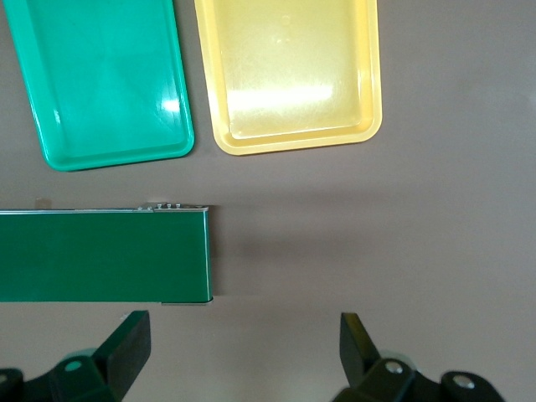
How far does the yellow tray at <293, 64> sit from the gripper fingertips (mm)? 447 millimeters
